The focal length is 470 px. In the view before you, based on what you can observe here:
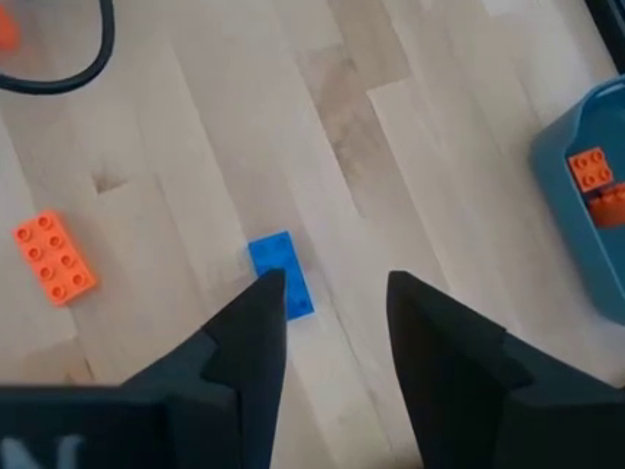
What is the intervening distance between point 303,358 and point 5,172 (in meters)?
0.27

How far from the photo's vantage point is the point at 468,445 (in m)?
0.07

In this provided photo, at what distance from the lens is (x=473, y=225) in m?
0.41

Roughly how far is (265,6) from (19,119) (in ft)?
0.72

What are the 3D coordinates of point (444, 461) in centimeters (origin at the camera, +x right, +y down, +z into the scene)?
(2.3, 3.9, 8.3)

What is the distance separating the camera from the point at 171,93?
37.3 cm

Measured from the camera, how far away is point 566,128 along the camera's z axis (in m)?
0.37

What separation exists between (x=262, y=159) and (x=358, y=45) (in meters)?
0.14

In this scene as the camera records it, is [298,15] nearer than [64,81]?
No

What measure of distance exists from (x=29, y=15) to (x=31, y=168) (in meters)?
0.13

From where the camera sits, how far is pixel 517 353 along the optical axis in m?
0.07

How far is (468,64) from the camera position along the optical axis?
0.43m

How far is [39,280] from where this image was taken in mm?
318

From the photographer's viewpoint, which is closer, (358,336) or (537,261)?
(358,336)

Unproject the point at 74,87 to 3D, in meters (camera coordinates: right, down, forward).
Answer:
(-0.188, -0.116, 0.357)

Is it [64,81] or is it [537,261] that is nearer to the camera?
[64,81]

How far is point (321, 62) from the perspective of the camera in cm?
40.1
